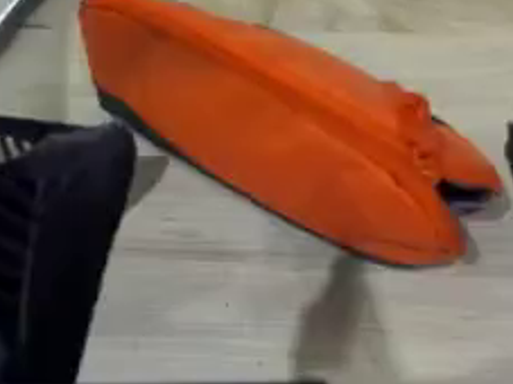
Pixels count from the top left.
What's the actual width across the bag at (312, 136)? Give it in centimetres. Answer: 8.4cm.
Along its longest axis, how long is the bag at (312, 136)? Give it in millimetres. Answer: 204mm.
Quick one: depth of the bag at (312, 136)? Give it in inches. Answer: 14.9in.
